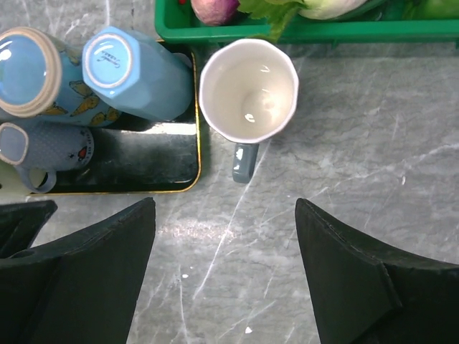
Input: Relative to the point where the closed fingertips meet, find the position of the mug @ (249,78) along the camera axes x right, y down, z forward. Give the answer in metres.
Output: (0.020, -0.111, 0.135)
